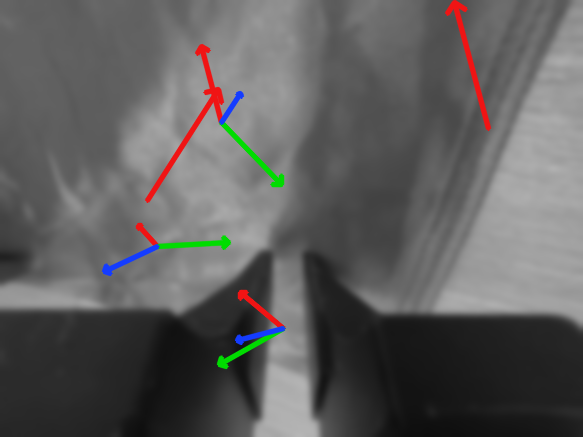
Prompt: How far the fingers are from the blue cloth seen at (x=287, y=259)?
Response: 0.6 centimeters

